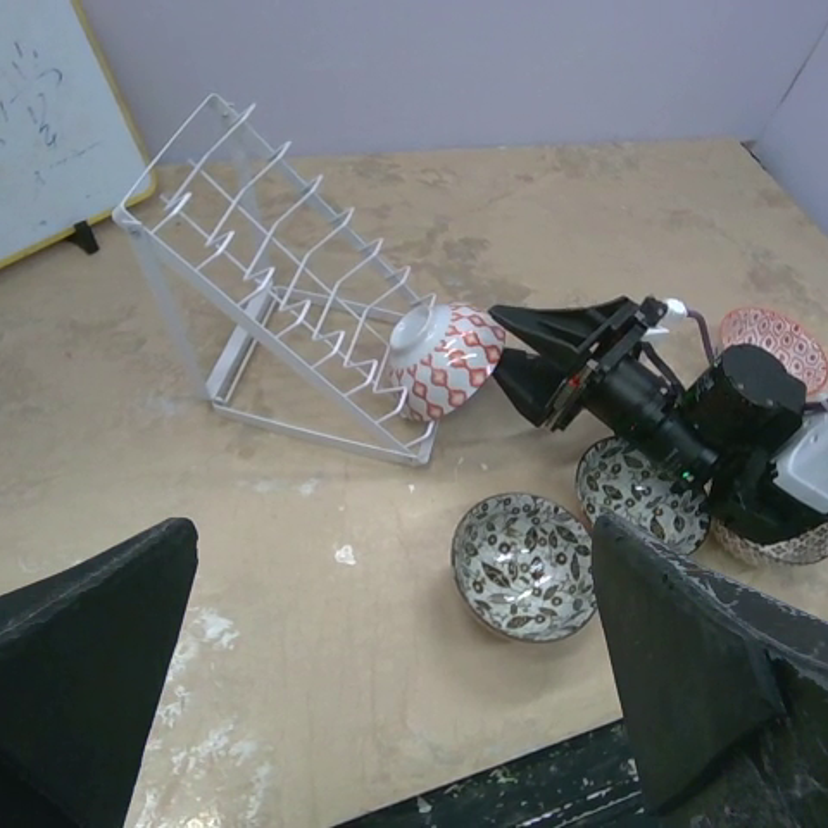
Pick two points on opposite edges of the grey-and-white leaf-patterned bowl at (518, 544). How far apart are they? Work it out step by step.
Real size ≈ 11.1 cm
Edges: (515, 494), (529, 640)
Apparent size = √((529 - 515)² + (640 - 494)²) = 147 px
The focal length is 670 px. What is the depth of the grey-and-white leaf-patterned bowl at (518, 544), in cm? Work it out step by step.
Distance = focal length · real size / apparent size = 670 · 11.1 / 147 = 50.6 cm
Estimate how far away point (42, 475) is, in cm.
53.6
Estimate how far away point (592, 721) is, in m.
0.497
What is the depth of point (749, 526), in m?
0.507
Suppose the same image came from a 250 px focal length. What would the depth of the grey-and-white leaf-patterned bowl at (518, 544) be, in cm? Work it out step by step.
Distance = focal length · real size / apparent size = 250 · 11.1 / 147 = 18.9 cm
